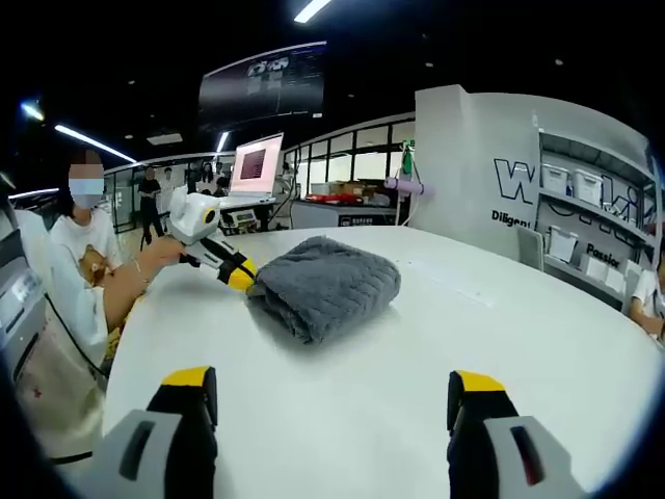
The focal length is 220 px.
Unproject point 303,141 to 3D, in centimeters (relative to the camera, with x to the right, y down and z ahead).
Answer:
(-80.6, -344.9, 523.9)

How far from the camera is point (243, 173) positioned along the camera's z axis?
788mm

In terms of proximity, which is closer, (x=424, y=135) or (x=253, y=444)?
(x=253, y=444)

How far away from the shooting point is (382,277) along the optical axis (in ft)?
0.96

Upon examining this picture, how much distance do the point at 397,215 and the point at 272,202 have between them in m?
2.13

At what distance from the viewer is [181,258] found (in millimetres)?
297

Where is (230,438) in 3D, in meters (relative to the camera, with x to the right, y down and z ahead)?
(-0.080, 0.133, 0.117)

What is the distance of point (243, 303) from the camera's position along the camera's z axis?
31.7 cm

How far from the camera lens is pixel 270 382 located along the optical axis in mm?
183

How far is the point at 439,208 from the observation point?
8.035 feet

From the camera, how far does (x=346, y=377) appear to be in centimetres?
19.8

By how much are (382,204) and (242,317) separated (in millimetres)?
2592

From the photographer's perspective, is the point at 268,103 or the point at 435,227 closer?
the point at 268,103

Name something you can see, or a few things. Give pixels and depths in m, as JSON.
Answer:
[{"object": "white wall panel", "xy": [473, 176], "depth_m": 2.019}, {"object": "towel", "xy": [328, 283], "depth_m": 0.262}]

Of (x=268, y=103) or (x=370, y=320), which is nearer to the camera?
(x=370, y=320)

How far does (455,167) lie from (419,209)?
762 mm

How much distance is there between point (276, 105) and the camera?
607 mm

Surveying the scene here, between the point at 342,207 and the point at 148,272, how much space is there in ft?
6.93
